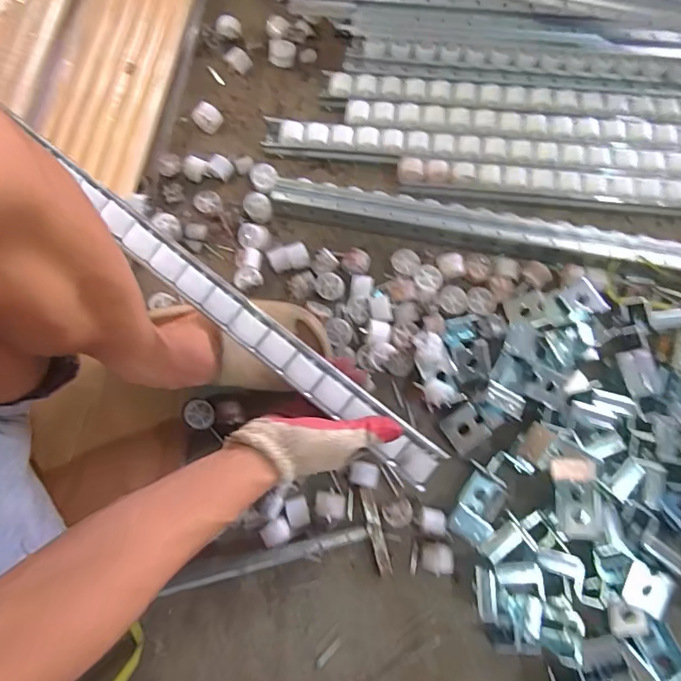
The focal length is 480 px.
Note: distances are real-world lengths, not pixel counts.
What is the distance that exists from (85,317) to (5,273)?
0.308ft

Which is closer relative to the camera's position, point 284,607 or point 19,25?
point 284,607

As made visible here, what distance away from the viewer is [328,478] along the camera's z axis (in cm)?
60.4

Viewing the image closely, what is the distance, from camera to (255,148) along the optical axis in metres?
0.721

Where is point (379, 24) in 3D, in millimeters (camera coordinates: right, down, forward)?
(57, -463, 698)

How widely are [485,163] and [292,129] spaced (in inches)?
10.91

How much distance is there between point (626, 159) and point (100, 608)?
0.781 m

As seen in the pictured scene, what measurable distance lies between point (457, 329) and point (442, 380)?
0.259ft

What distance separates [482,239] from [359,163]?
0.704 feet

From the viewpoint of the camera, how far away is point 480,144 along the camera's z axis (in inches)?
26.25

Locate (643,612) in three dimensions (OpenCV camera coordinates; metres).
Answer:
(0.350, 0.315, 0.550)

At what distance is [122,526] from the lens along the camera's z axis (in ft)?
1.174

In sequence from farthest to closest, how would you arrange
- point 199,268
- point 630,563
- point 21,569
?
1. point 630,563
2. point 199,268
3. point 21,569

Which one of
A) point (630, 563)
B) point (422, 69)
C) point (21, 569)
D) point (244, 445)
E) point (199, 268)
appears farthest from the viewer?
point (422, 69)

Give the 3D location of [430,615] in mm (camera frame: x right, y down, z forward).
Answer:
(107, 328, 568)

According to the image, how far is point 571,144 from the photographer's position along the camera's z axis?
2.191 ft

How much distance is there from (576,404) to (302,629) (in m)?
0.429

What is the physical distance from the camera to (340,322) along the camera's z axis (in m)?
0.628

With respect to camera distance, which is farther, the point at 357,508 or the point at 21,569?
the point at 357,508

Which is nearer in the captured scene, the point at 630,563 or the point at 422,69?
the point at 630,563

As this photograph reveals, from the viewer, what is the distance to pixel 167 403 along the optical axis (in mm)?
616

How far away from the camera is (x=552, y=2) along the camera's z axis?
63.8 cm

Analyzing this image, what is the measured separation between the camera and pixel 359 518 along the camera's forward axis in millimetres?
578
